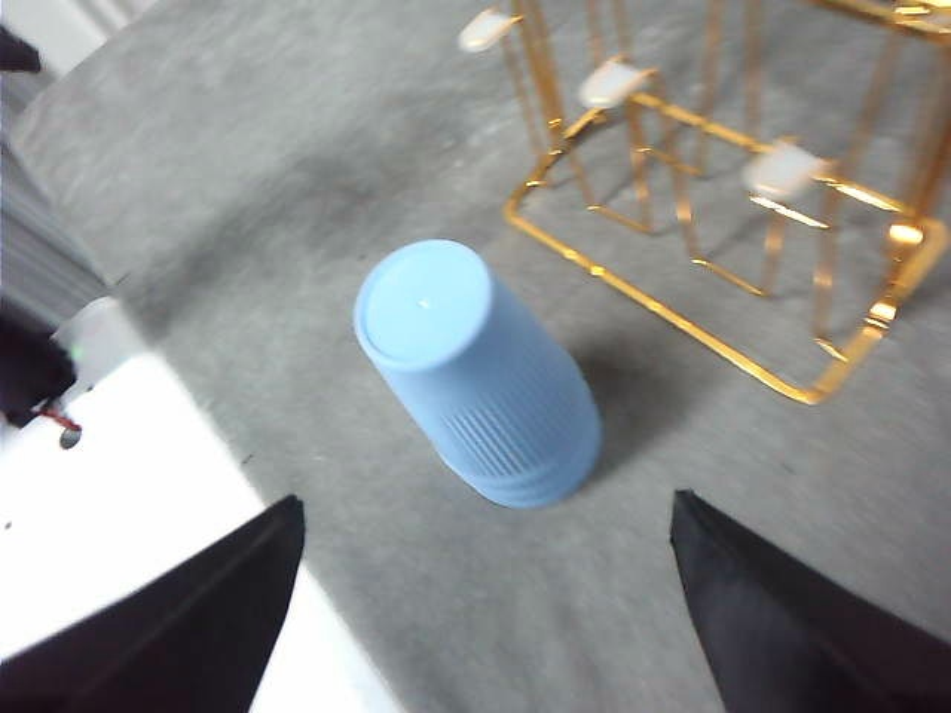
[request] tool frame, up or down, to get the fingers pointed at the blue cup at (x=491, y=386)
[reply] down
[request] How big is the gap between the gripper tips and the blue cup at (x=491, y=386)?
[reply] 145 mm
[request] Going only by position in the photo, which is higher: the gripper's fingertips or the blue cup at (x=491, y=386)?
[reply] the blue cup at (x=491, y=386)
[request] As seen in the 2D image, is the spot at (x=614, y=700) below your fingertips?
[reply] yes
